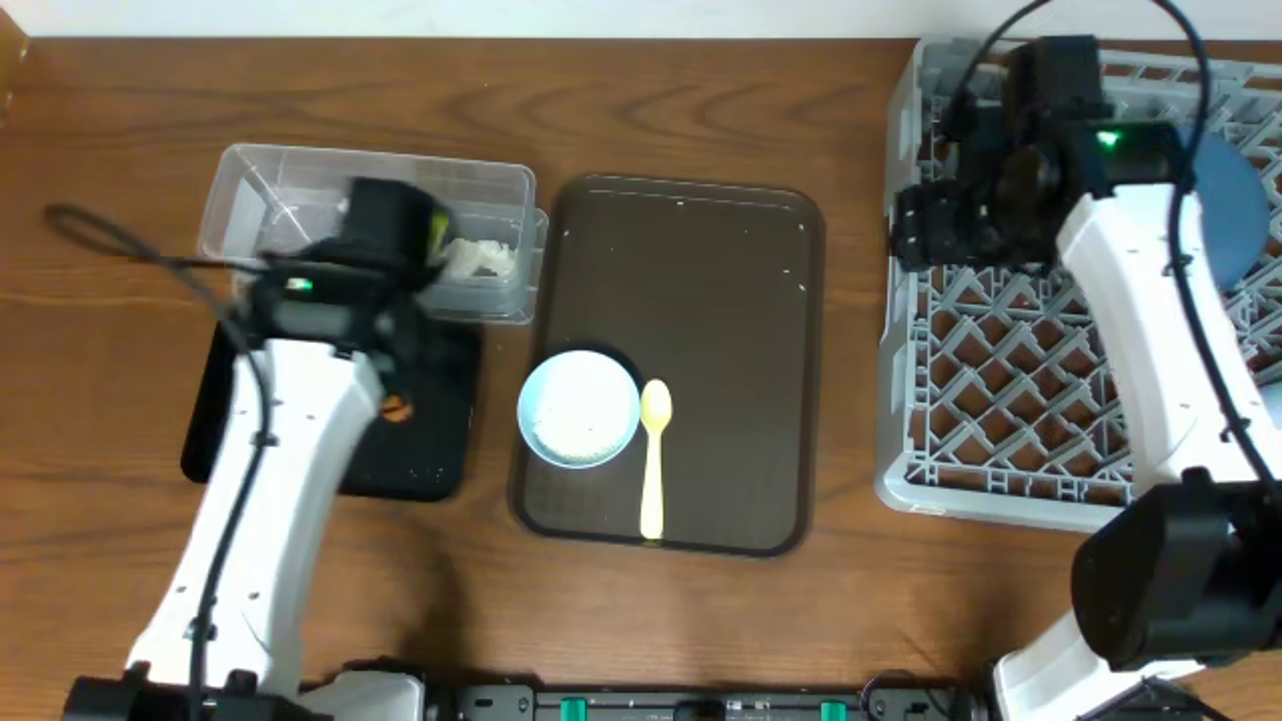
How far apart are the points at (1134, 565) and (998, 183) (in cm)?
30.7
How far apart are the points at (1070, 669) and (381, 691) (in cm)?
45.5
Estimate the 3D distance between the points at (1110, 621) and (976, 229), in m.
0.310
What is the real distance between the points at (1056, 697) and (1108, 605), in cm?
15.3
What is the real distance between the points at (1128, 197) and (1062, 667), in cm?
29.7
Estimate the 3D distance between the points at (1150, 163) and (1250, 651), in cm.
26.9
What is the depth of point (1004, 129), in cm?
63.5
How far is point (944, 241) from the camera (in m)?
0.704
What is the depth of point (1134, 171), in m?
0.520
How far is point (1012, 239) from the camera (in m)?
0.654
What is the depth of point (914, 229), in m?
0.723
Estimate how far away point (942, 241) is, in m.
0.704
